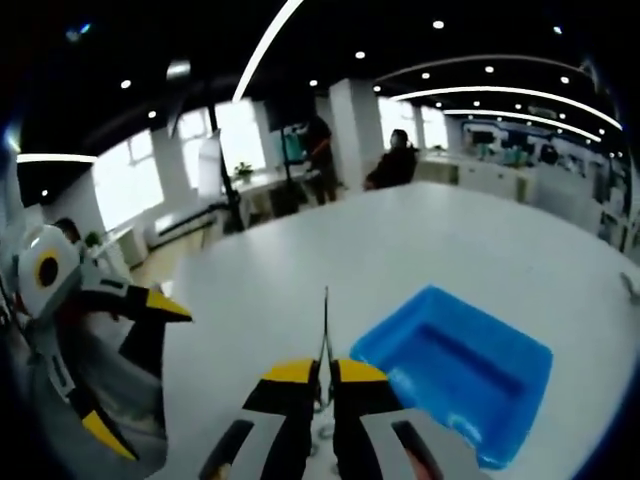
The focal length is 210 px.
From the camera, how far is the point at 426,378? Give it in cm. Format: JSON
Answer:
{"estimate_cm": 16.6}
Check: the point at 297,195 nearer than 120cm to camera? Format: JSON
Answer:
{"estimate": false}
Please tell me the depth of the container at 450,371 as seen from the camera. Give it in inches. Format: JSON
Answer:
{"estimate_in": 6.4}
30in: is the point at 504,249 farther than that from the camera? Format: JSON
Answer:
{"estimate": false}
